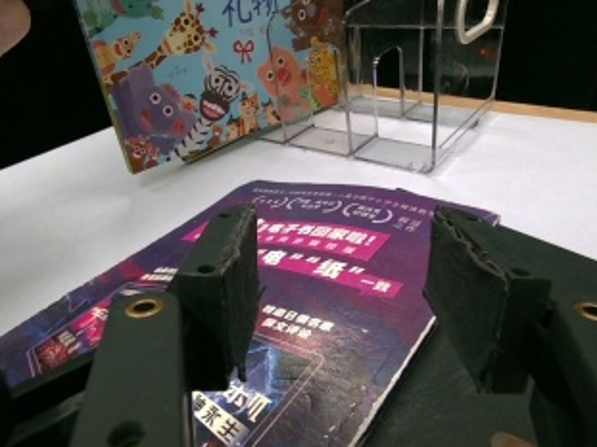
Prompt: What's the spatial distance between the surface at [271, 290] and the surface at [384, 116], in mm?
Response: 320 mm

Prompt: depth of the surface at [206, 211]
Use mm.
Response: 291 mm

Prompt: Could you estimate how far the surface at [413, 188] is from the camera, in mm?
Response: 328 mm

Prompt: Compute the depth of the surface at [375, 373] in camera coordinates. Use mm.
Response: 147 mm

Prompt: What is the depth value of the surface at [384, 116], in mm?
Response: 453 mm

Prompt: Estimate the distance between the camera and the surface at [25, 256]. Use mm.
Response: 328 mm

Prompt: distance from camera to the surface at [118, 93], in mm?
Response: 351 mm

